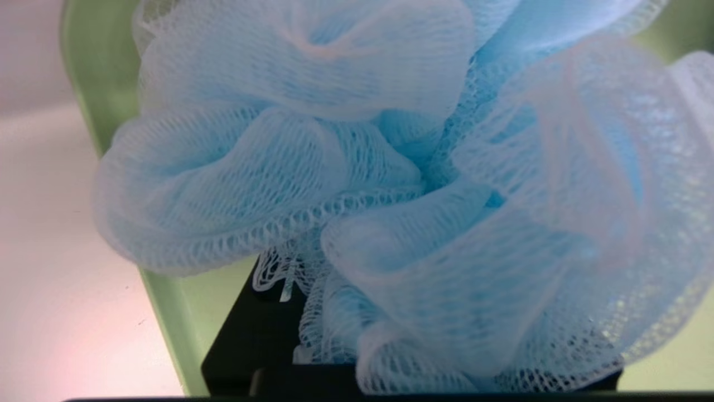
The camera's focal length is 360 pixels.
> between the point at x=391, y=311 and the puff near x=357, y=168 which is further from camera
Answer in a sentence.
The puff near x=357, y=168 is further away.
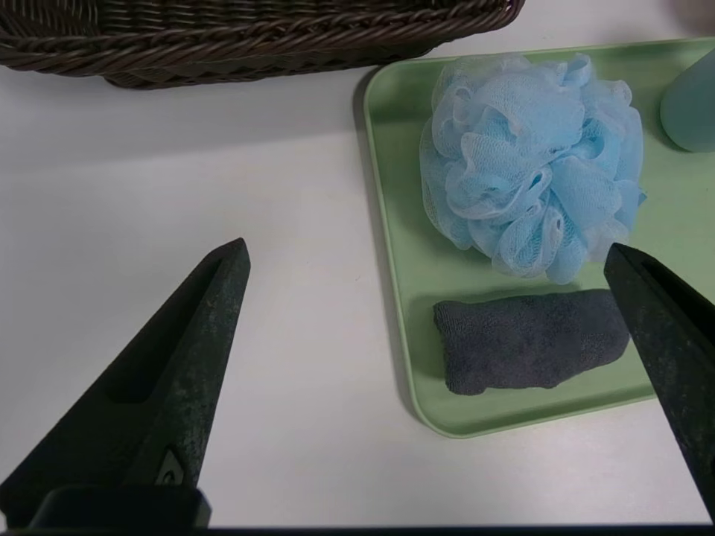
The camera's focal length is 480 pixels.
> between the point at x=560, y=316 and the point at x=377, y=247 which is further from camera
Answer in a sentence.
The point at x=377, y=247 is further away.
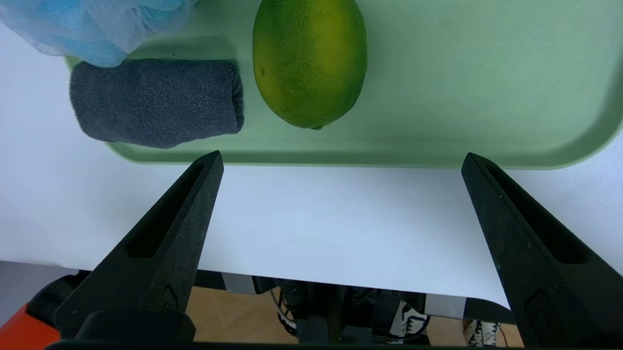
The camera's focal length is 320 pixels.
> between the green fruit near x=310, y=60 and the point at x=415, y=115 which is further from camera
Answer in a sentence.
The point at x=415, y=115 is further away.
